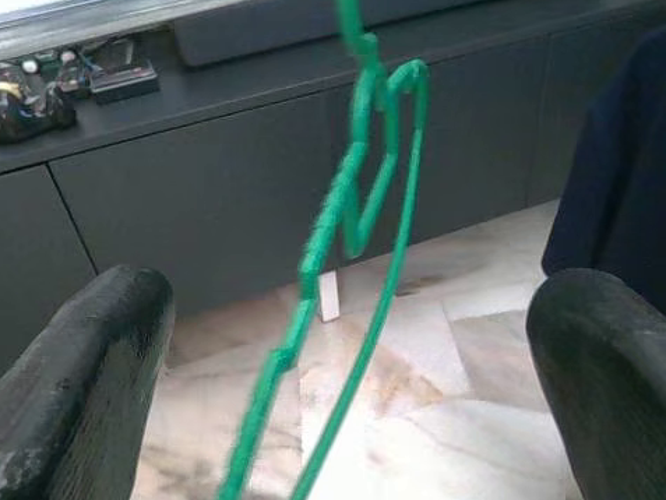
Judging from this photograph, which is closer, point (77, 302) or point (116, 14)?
point (77, 302)

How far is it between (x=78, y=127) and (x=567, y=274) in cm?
72.9

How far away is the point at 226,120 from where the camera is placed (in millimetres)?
728

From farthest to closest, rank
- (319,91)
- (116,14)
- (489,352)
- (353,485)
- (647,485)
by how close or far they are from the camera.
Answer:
(489,352) → (353,485) → (319,91) → (116,14) → (647,485)

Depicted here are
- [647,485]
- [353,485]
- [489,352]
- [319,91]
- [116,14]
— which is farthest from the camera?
[489,352]

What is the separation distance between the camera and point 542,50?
33.44 inches

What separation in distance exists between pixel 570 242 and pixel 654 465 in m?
0.585

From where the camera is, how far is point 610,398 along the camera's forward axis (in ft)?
0.250

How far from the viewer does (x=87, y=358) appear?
0.067 m

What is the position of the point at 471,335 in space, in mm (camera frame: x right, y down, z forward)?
(266, 166, 1081)

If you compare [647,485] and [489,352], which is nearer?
[647,485]

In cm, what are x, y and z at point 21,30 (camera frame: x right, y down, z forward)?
(-7.5, -5.3, 13.5)

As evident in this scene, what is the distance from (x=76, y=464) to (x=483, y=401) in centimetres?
97.8

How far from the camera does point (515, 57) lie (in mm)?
838

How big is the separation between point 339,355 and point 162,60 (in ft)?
1.976

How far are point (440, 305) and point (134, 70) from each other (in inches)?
28.19

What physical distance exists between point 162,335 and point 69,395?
0.033 meters

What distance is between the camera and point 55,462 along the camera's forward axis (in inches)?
2.23

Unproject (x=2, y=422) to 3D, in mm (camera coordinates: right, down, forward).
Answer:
(-35, 18, 57)

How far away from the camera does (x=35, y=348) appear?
6.9 centimetres

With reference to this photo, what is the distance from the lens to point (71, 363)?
0.065 m

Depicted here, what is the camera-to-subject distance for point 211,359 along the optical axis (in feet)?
3.615

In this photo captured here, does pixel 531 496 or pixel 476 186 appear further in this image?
pixel 476 186
